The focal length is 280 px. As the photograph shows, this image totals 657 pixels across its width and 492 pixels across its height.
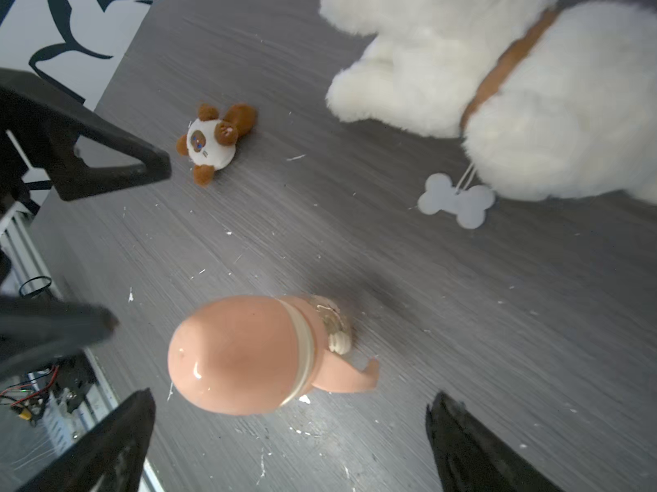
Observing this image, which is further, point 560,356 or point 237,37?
point 237,37

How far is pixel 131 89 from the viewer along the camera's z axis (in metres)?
0.449

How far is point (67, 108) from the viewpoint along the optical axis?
136 millimetres

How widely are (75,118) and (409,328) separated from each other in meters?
0.272

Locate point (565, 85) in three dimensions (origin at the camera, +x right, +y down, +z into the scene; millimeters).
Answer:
(124, -79, 162)

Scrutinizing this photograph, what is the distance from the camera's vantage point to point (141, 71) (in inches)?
17.68

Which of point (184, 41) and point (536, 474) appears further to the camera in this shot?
point (184, 41)

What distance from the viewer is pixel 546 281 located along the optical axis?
23.2 centimetres

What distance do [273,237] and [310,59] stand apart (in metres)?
0.211

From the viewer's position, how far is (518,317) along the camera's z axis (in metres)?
0.232

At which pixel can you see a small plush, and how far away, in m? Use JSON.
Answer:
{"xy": [213, 142], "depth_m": 0.318}

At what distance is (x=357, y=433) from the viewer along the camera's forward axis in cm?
24.9

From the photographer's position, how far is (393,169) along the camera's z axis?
28.4 cm

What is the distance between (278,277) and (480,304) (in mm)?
190

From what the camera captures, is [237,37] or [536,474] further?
[237,37]

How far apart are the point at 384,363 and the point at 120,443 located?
218 millimetres

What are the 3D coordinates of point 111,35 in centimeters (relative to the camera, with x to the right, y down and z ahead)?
(-40.9, -37.2, 48.1)

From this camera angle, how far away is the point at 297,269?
29.5 cm
